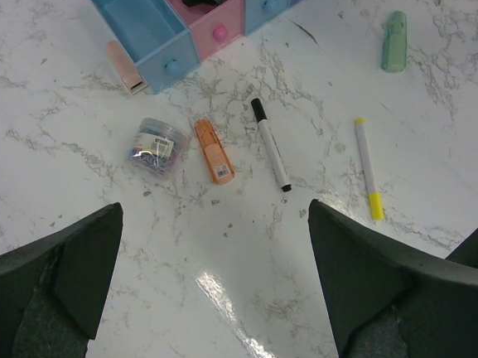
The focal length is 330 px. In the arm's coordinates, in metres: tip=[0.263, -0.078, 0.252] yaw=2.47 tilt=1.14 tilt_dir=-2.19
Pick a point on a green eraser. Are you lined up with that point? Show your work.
Green eraser: at (396, 44)
Where the gripper would land if it went straight down: (242, 237)
Gap right in the picture ~ 0.201 m
Gap up in the picture ~ 0.234 m
Picture right, in the arm's axes = (cos(yaw), sin(yaw)) = (cos(2.47), sin(2.47)) = (-0.783, 0.622)
Picture up, in the arm's axes = (-sin(yaw), cos(yaw)) = (-0.622, -0.783)
Move = gap right * picture right + gap up * picture up = 0.201 * (-0.783, 0.622) + 0.234 * (-0.622, -0.783) = (-0.303, -0.058) m
New position = tip + move = (0.263, -0.078) + (-0.303, -0.058) = (-0.040, -0.136) m
Distance to move = sqrt((-0.303)**2 + (-0.058)**2) = 0.309 m
Lined up (within 0.02 m)? 0.309 >= 0.02, so no
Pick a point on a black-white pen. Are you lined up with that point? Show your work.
Black-white pen: at (283, 181)
Where the gripper would land if it went straight down: (242, 237)
Gap right in the picture ~ 0.051 m
Gap up in the picture ~ 0.064 m
Picture right, in the arm's axes = (cos(yaw), sin(yaw)) = (cos(2.47), sin(2.47)) = (-0.783, 0.622)
Picture up, in the arm's axes = (-sin(yaw), cos(yaw)) = (-0.622, -0.783)
Move = gap right * picture right + gap up * picture up = 0.051 * (-0.783, 0.622) + 0.064 * (-0.622, -0.783) = (-0.080, -0.018) m
New position = tip + move = (0.263, -0.078) + (-0.080, -0.018) = (0.183, -0.096) m
Distance to move = sqrt((-0.080)**2 + (-0.018)**2) = 0.082 m
Lined up (within 0.02 m)? 0.082 >= 0.02, so no
